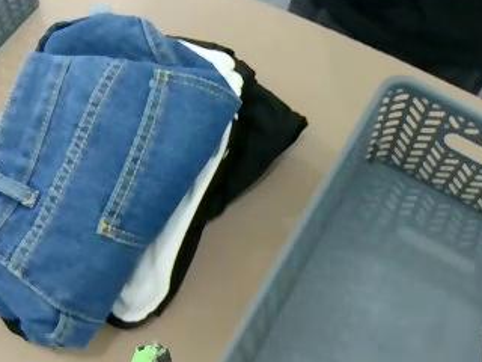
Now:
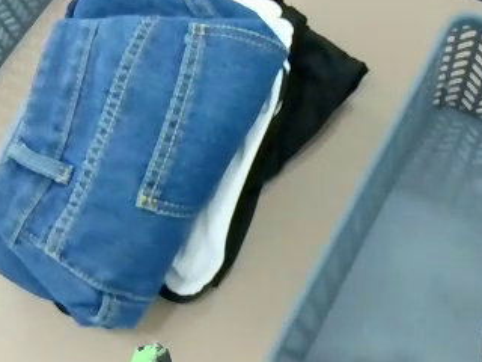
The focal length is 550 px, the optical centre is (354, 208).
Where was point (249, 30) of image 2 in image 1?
[208, 80]
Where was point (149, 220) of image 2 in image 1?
[107, 247]
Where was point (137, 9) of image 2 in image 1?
[105, 51]
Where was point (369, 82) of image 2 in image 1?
[307, 135]
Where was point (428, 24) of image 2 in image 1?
[365, 86]
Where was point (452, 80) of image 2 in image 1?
[384, 138]
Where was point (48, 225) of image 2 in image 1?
[14, 244]
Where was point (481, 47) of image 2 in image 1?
[412, 109]
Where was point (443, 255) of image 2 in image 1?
[369, 295]
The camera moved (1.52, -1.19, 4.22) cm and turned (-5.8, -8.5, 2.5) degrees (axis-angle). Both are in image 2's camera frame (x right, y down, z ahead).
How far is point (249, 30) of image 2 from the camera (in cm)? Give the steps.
Match in image 1: (208, 80)
Lens distortion: too large to triangulate
Depth: about 35.0 cm
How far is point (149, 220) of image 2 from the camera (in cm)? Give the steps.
Match in image 1: (107, 247)
Lens distortion: too large to triangulate
Depth: about 33.6 cm
